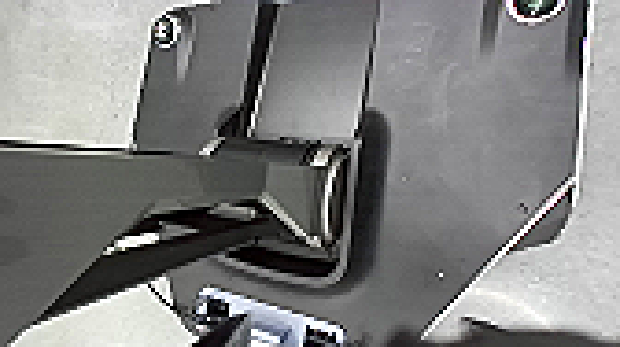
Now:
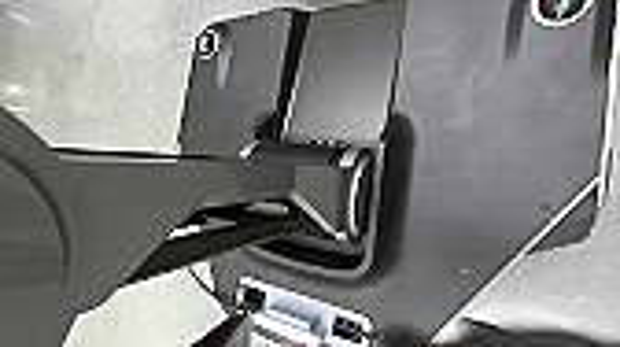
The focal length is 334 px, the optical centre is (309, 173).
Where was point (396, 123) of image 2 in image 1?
[371, 120]
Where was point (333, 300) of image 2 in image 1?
[307, 312]
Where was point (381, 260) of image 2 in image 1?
[356, 266]
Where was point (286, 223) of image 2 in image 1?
[254, 229]
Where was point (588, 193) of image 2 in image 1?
[564, 194]
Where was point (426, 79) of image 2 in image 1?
[401, 74]
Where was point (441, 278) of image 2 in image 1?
[417, 284]
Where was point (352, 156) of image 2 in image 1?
[326, 155]
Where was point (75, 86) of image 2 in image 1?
[16, 78]
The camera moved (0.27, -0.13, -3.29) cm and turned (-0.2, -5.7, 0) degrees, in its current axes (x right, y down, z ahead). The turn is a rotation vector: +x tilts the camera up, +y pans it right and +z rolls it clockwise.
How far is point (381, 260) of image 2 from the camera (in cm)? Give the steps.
Match in image 1: (356, 266)
Lens distortion: small
Without the rotation = (356, 266) rotated by (0.2, 5.7, 0) degrees = (390, 267)
Parallax in x = 390 - 381 = 9 px, too small to triangulate
Depth by eye ≈ 42.0 cm
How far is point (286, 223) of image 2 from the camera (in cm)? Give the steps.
Match in image 1: (254, 229)
Lens distortion: small
Without the rotation = (254, 229) rotated by (0.2, 5.7, 0) degrees = (288, 227)
Parallax in y = 227 - 223 = 4 px, too small to triangulate
Depth by eye ≈ 33.8 cm
